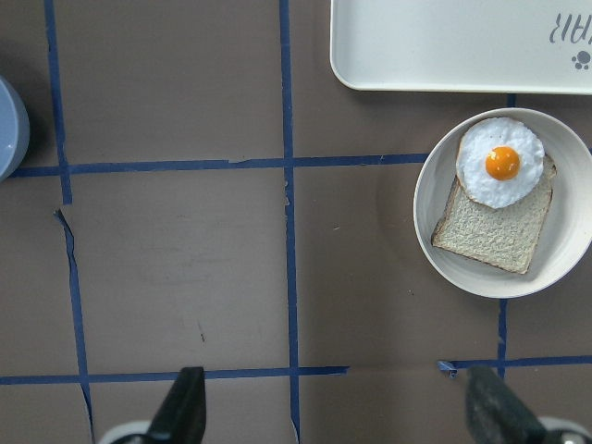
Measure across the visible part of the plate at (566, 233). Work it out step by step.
True size: about 19.7 cm
Edge pixels: (502, 109), (502, 297)
Size in the image = 297 - 109 = 188 px
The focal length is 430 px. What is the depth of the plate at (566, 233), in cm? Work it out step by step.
Depth = focal length * true size / size in the image = 430 * 19.7 / 188 = 45.1 cm
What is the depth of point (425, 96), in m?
0.457
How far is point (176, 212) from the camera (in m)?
0.469
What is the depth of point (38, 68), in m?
0.447
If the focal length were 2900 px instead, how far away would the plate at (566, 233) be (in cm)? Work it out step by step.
Depth = focal length * true size / size in the image = 2900 * 19.7 / 188 = 303.9 cm
